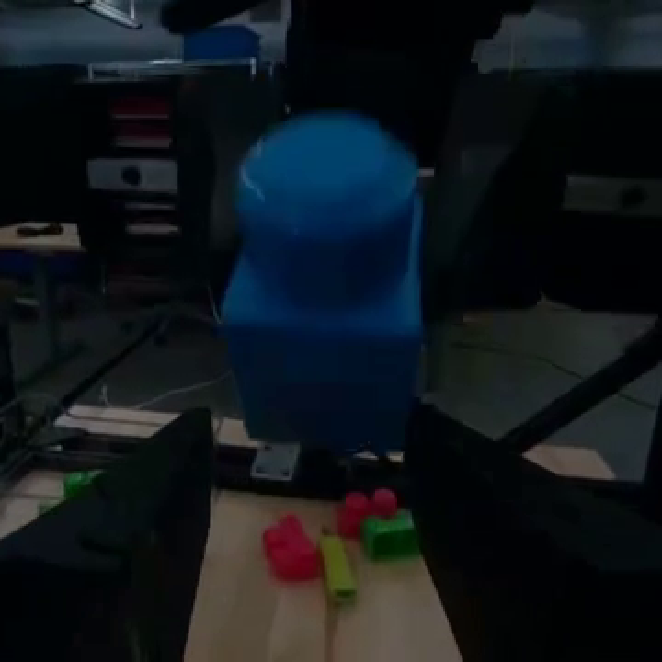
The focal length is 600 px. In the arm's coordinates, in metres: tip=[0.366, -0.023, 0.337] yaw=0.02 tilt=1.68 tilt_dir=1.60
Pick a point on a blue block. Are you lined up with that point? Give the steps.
Blue block: at (320, 311)
Going straight down, the gripper lands at: (316, 440)
Offset right in the picture ~ -0.002 m
Offset up in the picture ~ -0.014 m (measured in the arm's xy plane; from this camera angle, the point appears above the landing spot)
Picture right, in the arm's axes = (cos(yaw), sin(yaw)) = (cos(0.02), sin(0.02)) = (1.000, 0.020)
Picture up, in the arm's axes = (-sin(yaw), cos(yaw)) = (-0.020, 1.000)
Move = offset right * picture right + offset up * picture up = -0.002 * (1.000, 0.020) + (-0.014) * (-0.020, 1.000) = (-0.002, -0.014) m
Goal = tip + move = (0.366, -0.023) + (-0.002, -0.014) = (0.364, -0.037) m
Length of the move = sqrt((-0.002)**2 + (-0.014)**2) = 0.014 m
Lined up (within 0.02 m)? 0.014 < 0.02, so yes
